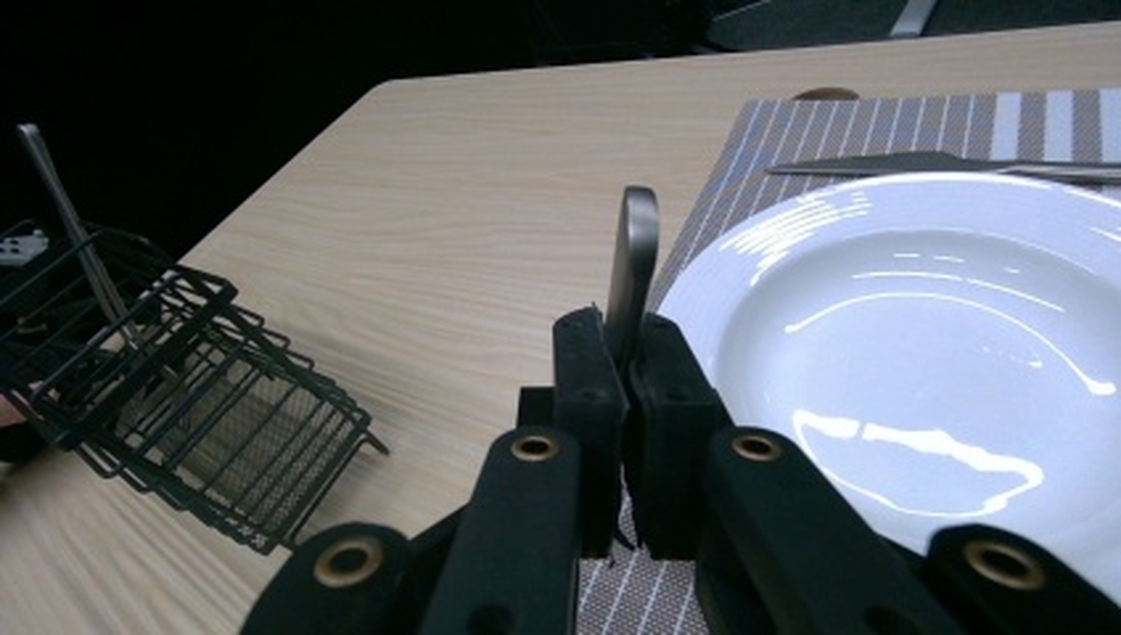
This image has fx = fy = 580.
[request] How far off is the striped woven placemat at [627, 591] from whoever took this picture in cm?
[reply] Maybe 22.7 cm.
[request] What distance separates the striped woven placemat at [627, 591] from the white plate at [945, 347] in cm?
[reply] Approximately 16.7 cm.
